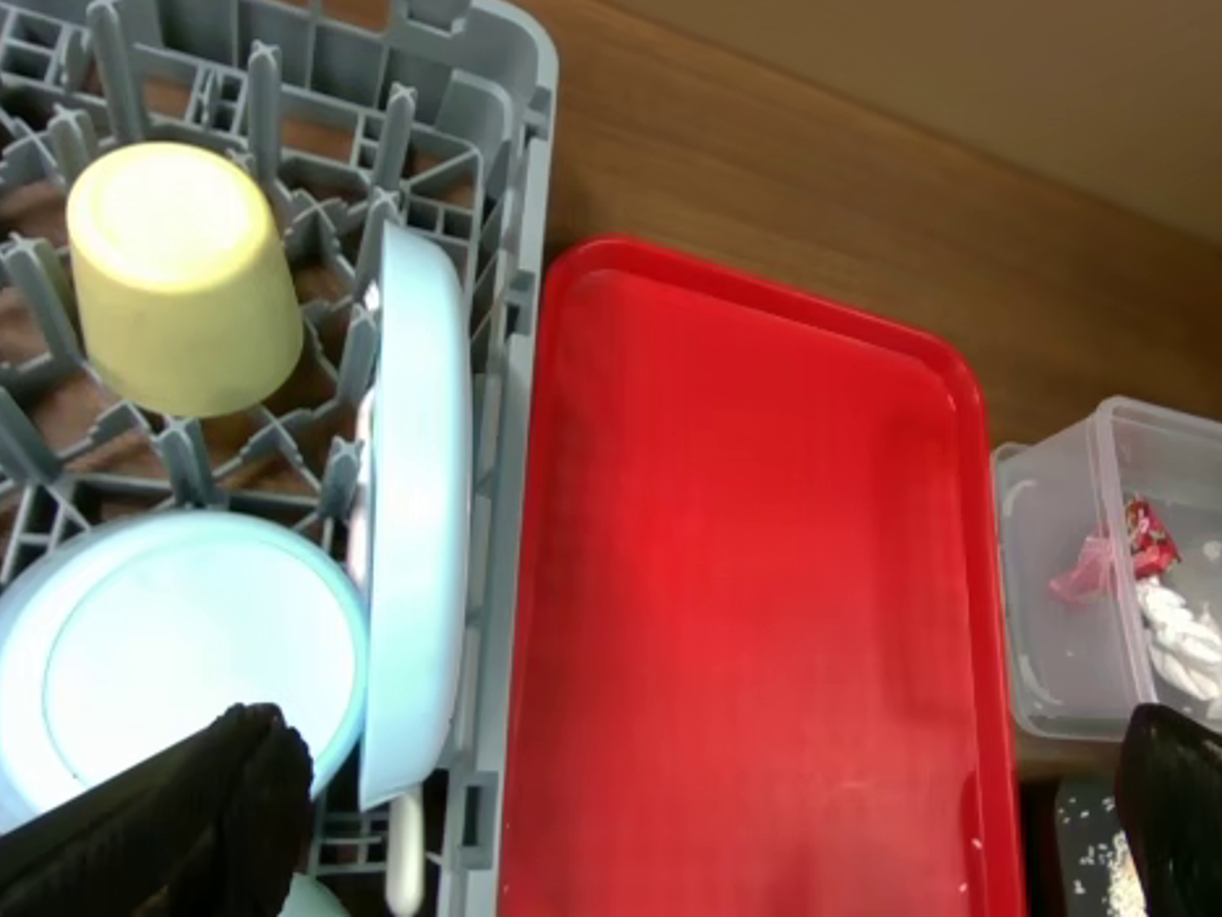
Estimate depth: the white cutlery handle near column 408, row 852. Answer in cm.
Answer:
~31.0 cm.
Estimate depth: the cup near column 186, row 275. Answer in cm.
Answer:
~26.5 cm.
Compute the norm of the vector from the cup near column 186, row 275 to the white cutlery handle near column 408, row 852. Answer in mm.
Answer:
~215 mm.
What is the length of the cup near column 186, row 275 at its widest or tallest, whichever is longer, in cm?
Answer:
~10.0 cm.
